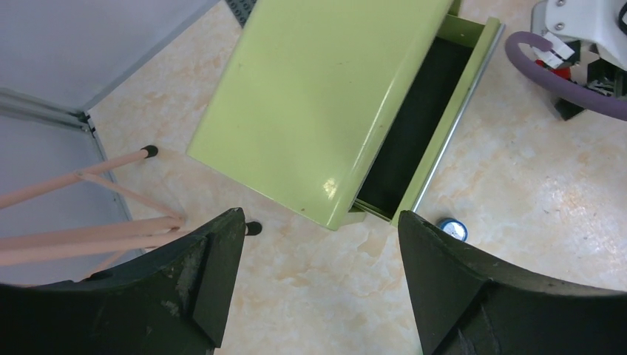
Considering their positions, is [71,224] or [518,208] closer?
[518,208]

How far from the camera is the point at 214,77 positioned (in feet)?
1.678

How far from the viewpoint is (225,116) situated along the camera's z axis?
0.874 feet

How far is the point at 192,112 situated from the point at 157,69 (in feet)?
0.369

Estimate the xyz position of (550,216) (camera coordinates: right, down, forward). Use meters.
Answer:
(0.266, 0.045, 0.363)

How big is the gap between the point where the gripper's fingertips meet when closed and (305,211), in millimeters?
106

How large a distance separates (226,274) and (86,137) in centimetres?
64.9

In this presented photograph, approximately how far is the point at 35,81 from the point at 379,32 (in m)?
0.578

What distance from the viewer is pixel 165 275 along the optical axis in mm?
77

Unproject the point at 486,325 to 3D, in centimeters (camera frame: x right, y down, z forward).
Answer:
(3.7, 3.2, 6.9)

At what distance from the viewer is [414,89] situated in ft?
1.347

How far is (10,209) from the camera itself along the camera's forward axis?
445 millimetres

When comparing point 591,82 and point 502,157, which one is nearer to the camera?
point 591,82

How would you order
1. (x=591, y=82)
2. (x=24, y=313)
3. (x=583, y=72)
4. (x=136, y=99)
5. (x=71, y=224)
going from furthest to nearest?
(x=136, y=99), (x=71, y=224), (x=583, y=72), (x=591, y=82), (x=24, y=313)

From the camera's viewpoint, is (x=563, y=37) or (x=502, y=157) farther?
(x=502, y=157)

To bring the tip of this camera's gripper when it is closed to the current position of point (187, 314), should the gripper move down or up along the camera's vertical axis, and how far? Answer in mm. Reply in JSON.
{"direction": "down", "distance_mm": 19}

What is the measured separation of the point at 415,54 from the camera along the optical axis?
0.251 metres

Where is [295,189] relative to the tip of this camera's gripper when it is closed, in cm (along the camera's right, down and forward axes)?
(-1.9, -1.0, 10.7)

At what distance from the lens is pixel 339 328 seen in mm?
418

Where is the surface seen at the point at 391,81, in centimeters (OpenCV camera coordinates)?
(5.7, -7.5, 25.1)

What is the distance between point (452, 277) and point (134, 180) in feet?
1.866

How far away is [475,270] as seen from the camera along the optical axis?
3.10 inches

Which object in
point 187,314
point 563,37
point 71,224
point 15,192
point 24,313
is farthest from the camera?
point 71,224

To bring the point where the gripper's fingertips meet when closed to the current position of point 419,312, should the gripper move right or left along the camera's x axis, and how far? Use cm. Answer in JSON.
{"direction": "right", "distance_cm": 3.7}

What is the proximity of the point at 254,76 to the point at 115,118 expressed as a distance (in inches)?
16.92

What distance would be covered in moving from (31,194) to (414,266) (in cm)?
38.9

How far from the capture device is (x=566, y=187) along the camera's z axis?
36.2 centimetres
